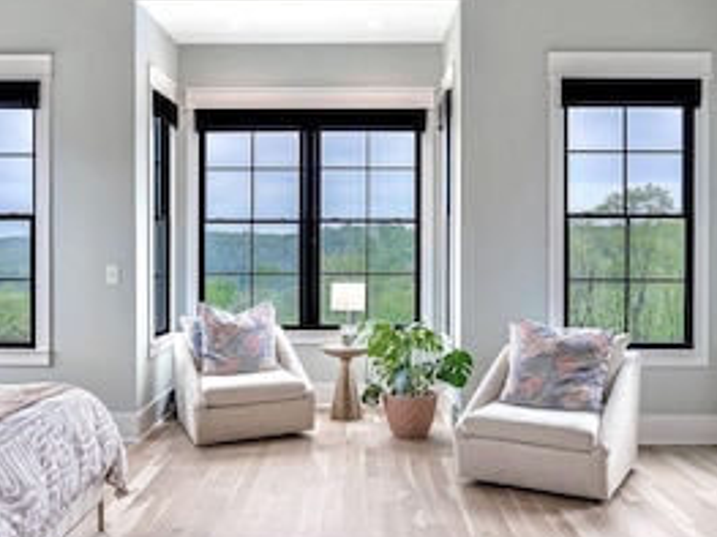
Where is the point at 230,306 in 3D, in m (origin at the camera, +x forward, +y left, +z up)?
(6.94, 1.00, -0.29)

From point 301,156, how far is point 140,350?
208cm

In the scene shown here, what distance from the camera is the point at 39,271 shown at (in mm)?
5515

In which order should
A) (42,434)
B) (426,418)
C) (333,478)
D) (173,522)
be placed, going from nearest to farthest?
(42,434), (173,522), (333,478), (426,418)

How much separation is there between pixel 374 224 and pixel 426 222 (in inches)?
15.9

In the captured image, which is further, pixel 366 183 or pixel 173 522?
pixel 366 183

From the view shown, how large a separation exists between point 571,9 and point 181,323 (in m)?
3.38

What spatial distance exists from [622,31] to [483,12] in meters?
0.87

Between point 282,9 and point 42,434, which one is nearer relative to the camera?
point 42,434

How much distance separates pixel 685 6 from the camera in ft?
18.0

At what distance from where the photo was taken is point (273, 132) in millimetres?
6868

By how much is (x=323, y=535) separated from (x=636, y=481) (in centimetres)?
186

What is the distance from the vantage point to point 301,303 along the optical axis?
272 inches

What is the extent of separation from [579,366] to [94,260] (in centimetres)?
298

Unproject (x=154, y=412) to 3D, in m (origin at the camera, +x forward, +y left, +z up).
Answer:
(5.97, 1.37, -0.96)

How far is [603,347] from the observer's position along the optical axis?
4721mm

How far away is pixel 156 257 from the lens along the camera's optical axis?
6.19 meters

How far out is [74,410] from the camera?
3.49 meters

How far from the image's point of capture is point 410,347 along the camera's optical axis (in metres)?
5.79

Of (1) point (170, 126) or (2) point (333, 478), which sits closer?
(2) point (333, 478)

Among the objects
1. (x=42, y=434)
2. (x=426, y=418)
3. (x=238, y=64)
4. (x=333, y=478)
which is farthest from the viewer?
(x=238, y=64)

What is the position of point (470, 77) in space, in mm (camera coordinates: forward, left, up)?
(5534, -696, 1195)

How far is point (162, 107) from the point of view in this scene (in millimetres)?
6284
